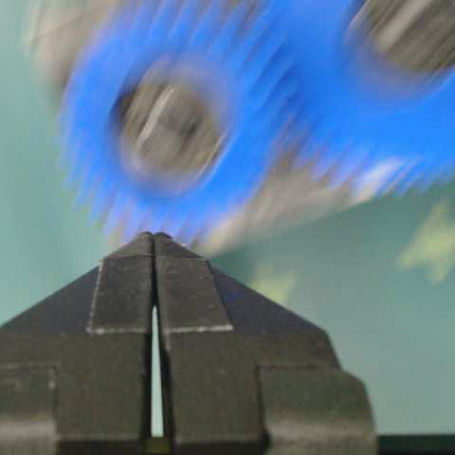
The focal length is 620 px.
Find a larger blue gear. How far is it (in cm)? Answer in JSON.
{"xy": [239, 61], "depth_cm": 16.7}
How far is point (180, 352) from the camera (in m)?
0.09
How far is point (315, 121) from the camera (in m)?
0.18
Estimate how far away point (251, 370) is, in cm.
8.1
